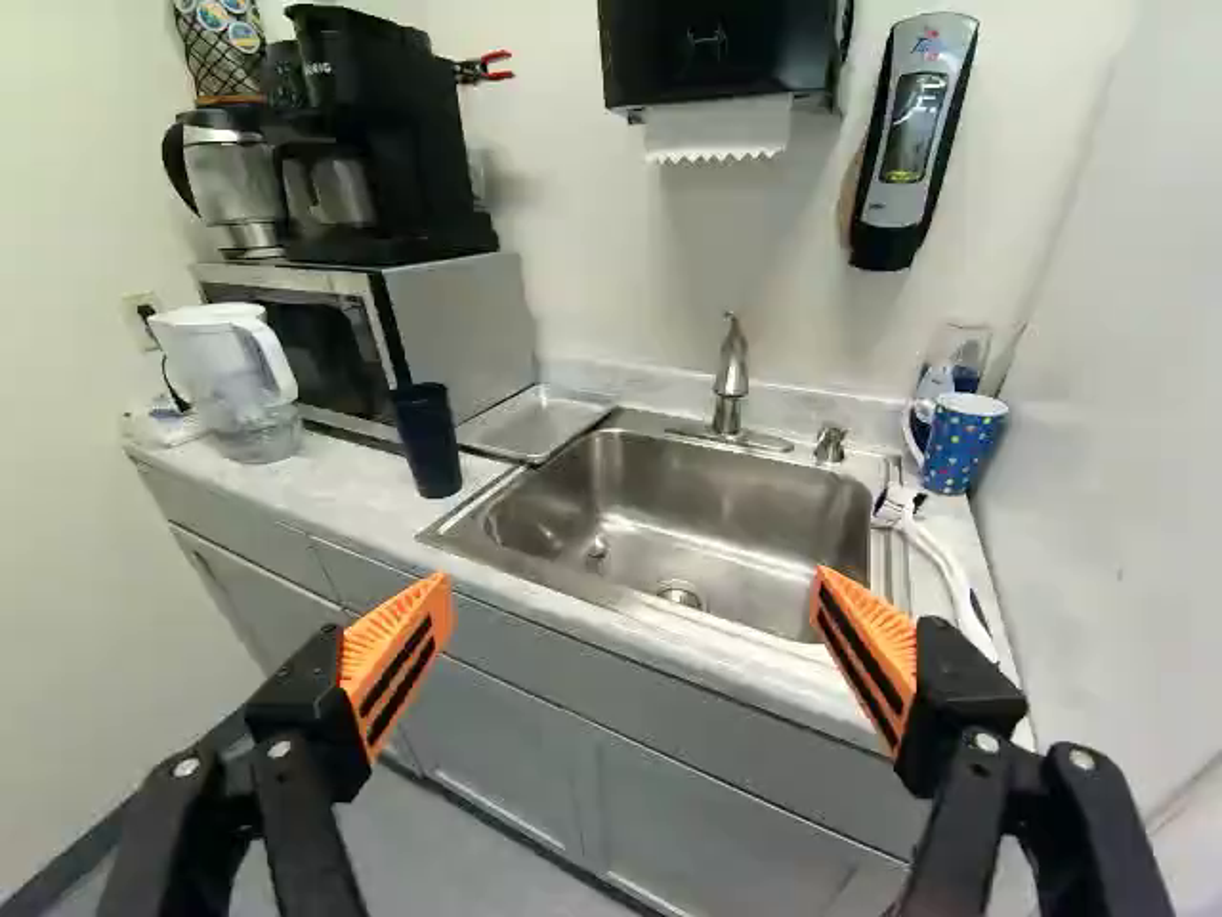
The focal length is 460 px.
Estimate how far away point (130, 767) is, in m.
1.01
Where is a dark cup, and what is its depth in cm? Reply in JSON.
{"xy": [422, 405], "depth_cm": 63.0}
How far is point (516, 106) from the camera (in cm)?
85.3
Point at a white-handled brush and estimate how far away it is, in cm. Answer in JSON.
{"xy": [898, 505], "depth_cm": 61.2}
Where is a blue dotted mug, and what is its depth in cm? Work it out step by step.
Pixel: (969, 421)
Edges: (953, 493), (975, 394)
Apparent size = √((975 − 953)² + (493 − 394)²) = 101 px
Physical size ≈ 14.8 cm
Depth = focal length × physical size / apparent size = 460 × 14.8 / 101 = 67.4 cm
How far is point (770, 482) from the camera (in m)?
0.82
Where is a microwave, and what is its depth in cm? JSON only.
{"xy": [363, 333], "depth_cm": 72.3}
